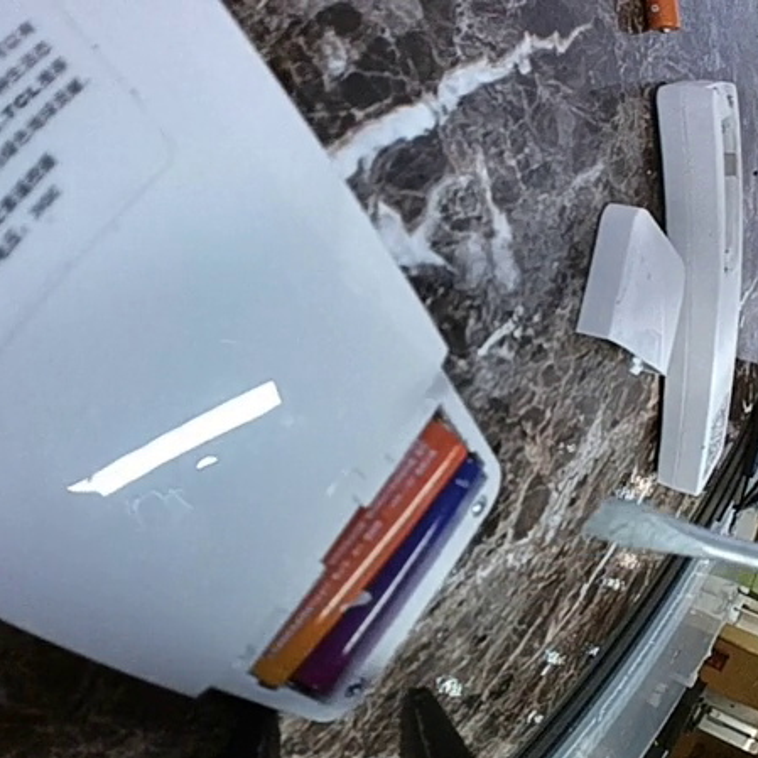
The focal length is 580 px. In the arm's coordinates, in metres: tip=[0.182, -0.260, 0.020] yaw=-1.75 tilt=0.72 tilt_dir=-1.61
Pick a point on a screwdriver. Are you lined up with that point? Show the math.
Screwdriver: at (650, 530)
Spot straight below the gripper: (344, 713)
Gap right in the image ≈ 0.018 m
Gap up in the image ≈ 0.045 m
Image right, in the arm's axes = (cos(yaw), sin(yaw)) = (cos(-1.75), sin(-1.75)) = (-0.178, -0.984)
Image up, in the arm's axes = (-sin(yaw), cos(yaw)) = (0.984, -0.178)
Move = gap right × image right + gap up × image up = 0.018 × (-0.178, -0.984) + 0.045 × (0.984, -0.178) = (0.041, -0.026) m
Target = tip + move = (0.182, -0.260) + (0.041, -0.026) = (0.223, -0.286) m
Distance to move = √(0.041² + (-0.026)²) = 0.049 m
Lined up (within 0.02 m)? 0.049 ≥ 0.02, so no
